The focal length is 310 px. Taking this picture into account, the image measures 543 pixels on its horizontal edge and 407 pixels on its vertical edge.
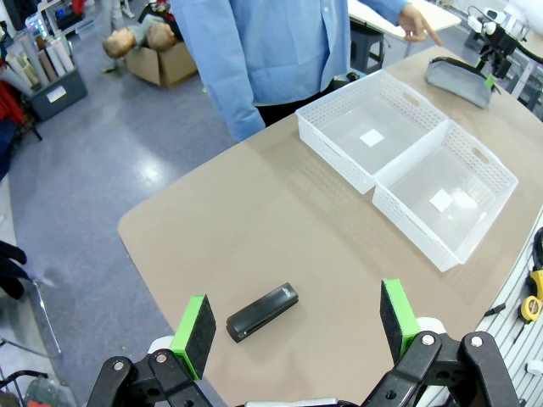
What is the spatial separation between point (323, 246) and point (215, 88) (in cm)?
38.2

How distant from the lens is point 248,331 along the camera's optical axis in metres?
0.424

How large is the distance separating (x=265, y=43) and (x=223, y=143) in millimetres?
1296

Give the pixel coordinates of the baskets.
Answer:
[371,176]

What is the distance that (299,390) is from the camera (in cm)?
41.0

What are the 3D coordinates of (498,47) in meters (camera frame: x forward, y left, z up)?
(0.564, -0.585, 0.417)

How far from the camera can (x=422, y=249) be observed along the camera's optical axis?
516mm

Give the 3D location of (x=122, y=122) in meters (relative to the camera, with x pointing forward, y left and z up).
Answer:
(2.031, 1.112, 0.636)

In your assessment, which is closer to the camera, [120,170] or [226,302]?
[226,302]

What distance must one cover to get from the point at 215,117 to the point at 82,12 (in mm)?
2921

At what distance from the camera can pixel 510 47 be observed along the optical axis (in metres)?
0.542

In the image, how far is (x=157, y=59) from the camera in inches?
76.16

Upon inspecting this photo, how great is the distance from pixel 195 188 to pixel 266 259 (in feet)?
0.676

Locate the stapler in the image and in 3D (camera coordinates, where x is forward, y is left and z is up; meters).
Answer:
(262, 311), at (0.434, 0.015, -0.151)

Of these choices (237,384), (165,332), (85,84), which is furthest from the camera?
(85,84)

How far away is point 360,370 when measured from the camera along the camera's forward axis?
1.386 feet

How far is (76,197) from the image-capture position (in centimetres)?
169.5

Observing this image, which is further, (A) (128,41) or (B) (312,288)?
(A) (128,41)

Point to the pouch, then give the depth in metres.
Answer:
(458, 79), 0.735 metres

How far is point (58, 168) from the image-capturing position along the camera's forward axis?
183.0cm
